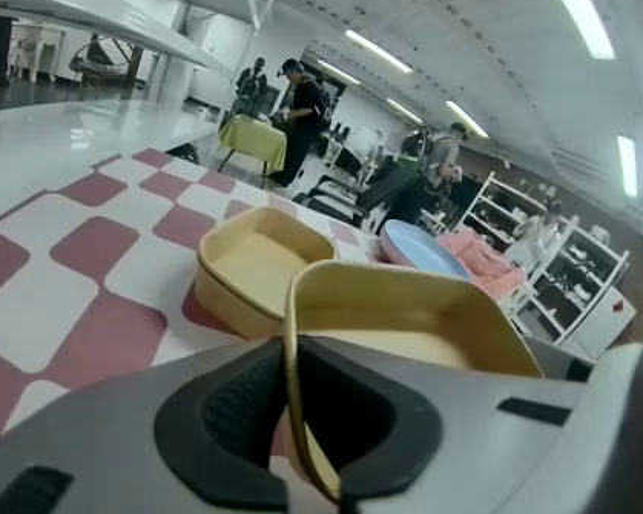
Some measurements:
camera to the point at 473,252 distance pls
Give it in m. Digits only. -> 1.67
Farther one, the point at 82,298 or the point at 355,373? -> point at 82,298
The point at 278,180 vs the point at 428,244, which is nearer the lens? -> point at 428,244
What depth does the camera see the point at 416,45 at, in m? Digits only. -> 2.65
what depth is the point at 234,172 at
Give it in m. Digits only. -> 2.41
